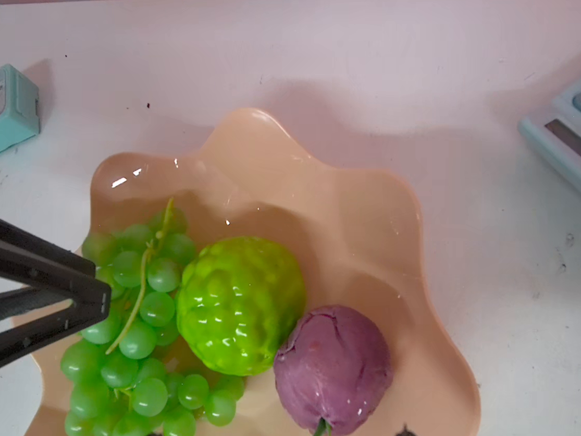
how far away is pixel (176, 379) from the camera in this shot
Answer in centimetres. A rough figure will do.
19cm

Work out how far pixel (30, 41) is from the camera's viewpoint. Answer in centimetres. A rough figure will do.
38cm

Less than 36cm from the camera: is that where pixel (335, 251) is? (yes/no)
yes

Check: pixel (462, 287) nearer than 31cm to camera? (yes/no)
yes

Pixel (569, 353) and pixel (359, 435): which of them is farther from the lens?
pixel (569, 353)

Is it more than 10cm from the camera to pixel (287, 207)? (yes/no)
yes

